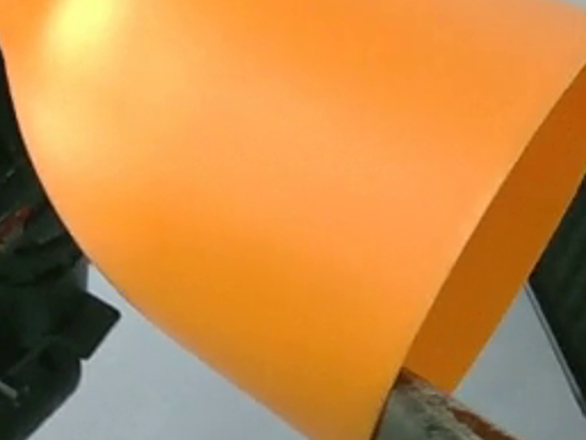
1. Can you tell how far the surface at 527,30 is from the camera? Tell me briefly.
The camera sees the surface at 527,30 at a depth of 150mm.
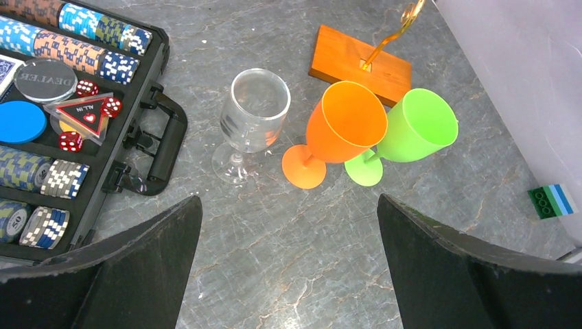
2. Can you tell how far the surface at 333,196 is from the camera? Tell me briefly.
The camera sees the surface at 333,196 at a depth of 472mm.
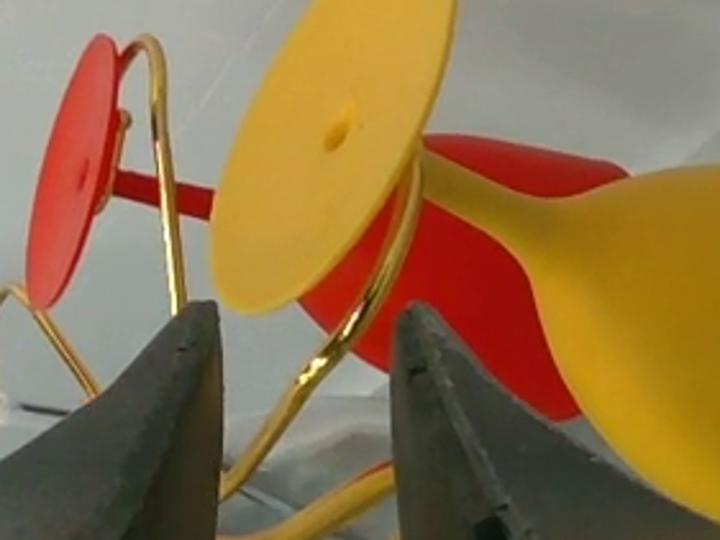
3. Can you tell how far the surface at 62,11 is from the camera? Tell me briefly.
The camera sees the surface at 62,11 at a depth of 493mm.
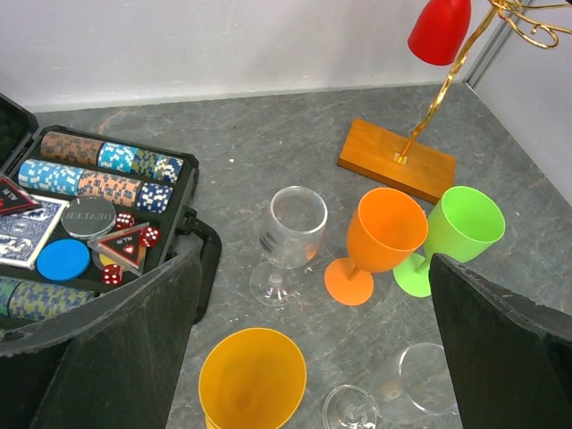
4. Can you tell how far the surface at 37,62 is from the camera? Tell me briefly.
The camera sees the surface at 37,62 at a depth of 603mm.
